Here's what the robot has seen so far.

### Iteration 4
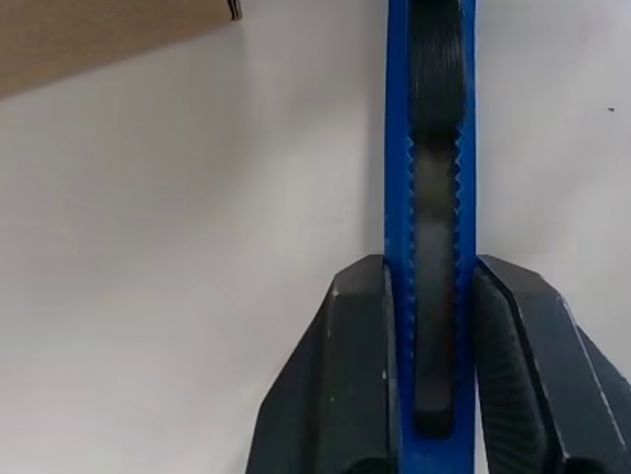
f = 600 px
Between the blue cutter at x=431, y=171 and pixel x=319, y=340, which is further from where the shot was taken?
The blue cutter at x=431, y=171 lies farther out.
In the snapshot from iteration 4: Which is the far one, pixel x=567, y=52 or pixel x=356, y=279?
Pixel x=567, y=52, by depth.

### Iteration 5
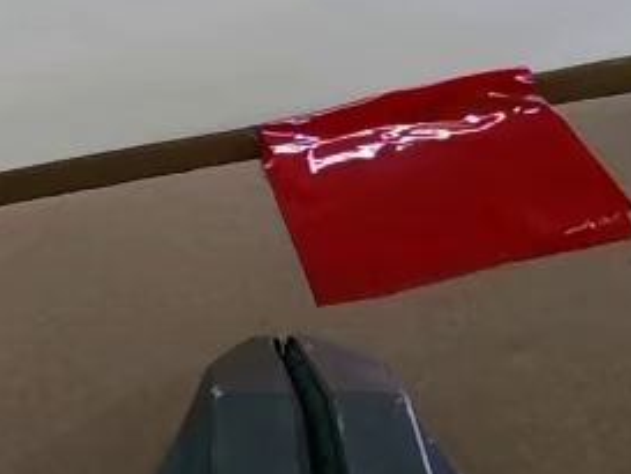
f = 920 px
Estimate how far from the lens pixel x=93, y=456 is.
Approximately 9.5 cm.
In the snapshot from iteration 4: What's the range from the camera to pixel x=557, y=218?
Depth: 10.3 cm.
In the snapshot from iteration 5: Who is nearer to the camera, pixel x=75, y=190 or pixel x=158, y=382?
Pixel x=158, y=382, I think.
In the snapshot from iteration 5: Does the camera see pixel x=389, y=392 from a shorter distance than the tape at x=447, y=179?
yes
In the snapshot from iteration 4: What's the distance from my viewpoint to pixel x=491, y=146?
The depth is 10.4 cm.
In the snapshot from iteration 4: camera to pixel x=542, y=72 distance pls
The depth is 10.6 cm.
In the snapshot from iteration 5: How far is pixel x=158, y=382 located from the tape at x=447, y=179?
About 4.9 cm.
